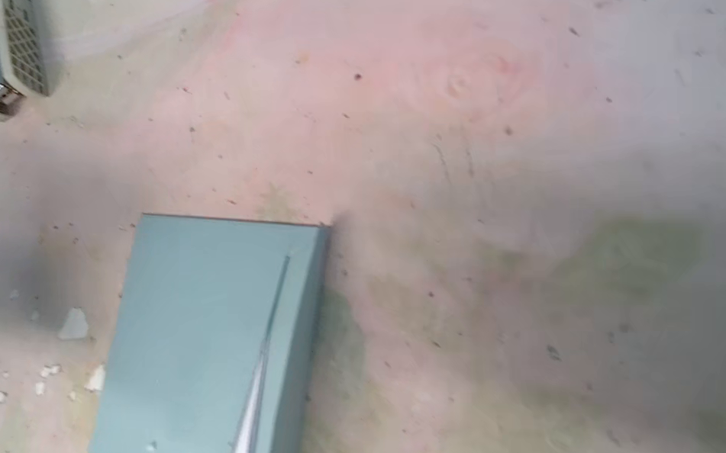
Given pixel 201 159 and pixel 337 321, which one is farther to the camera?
pixel 201 159

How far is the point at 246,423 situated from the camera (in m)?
0.231

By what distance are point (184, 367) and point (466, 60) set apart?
0.193 meters

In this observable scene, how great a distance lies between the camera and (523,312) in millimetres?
225

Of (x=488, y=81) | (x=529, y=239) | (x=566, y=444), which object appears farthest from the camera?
(x=488, y=81)

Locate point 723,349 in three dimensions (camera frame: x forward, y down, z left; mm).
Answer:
(212, 39, -118)

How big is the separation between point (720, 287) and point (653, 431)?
0.053m

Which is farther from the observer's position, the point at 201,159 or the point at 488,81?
the point at 201,159

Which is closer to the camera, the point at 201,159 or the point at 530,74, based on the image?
the point at 530,74

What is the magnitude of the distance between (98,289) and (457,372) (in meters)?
0.189

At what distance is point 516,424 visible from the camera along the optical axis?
0.215 m

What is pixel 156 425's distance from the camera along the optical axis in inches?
9.40

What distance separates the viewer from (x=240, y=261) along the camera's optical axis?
0.829ft

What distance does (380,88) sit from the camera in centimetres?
26.3

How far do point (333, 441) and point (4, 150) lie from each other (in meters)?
0.281

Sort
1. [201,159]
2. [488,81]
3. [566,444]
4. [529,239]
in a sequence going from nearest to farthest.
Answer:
[566,444], [529,239], [488,81], [201,159]

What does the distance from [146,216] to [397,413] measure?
162 mm

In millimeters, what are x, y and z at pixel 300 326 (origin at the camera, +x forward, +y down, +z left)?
(237, 44, 30)

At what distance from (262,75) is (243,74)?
0.012 m

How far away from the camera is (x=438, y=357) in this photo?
22.6 centimetres

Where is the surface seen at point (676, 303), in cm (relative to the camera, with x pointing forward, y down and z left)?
(21.7, 2.6, -10.7)

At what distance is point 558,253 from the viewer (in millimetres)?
229

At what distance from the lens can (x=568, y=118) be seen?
0.796ft
